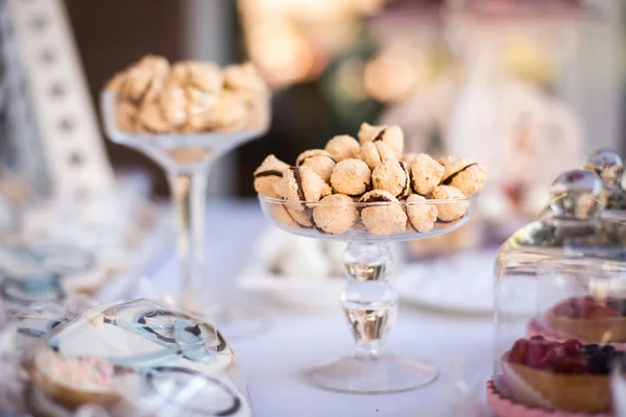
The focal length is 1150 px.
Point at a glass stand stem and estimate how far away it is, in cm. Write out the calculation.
Location: (369, 330)
Opposite edges: (366, 242), (372, 393)
Size in the image = √((372 - 366)² + (393 - 242)²) = 151 px
Physical size ≈ 11.4 cm
Distance = focal length × physical size / size in the image = 1150 × 11.4 / 151 = 86.8 cm
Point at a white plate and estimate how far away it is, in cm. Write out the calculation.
Location: (294, 283)
Opposite edges: (246, 268), (399, 270)
Size in the image = √((399 - 246)² + (270 - 268)²) = 153 px
Physical size ≈ 14.8 cm
Distance = focal length × physical size / size in the image = 1150 × 14.8 / 153 = 111.2 cm
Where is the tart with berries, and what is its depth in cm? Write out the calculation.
Location: (559, 374)
Opposite edges: (502, 368), (608, 378)
Size in the image = √((608 - 502)² + (378 - 368)²) = 106 px
Physical size ≈ 7.0 cm
Distance = focal length × physical size / size in the image = 1150 × 7.0 / 106 = 75.9 cm
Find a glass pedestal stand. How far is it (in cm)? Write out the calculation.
Location: (185, 196)
Opposite edges: (114, 94), (226, 334)
Size in the image = √((226 - 114)² + (334 - 94)²) = 265 px
Physical size ≈ 23.9 cm
Distance = focal length × physical size / size in the image = 1150 × 23.9 / 265 = 103.7 cm
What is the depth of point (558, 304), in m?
0.81
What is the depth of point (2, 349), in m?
0.74
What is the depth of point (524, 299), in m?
0.83
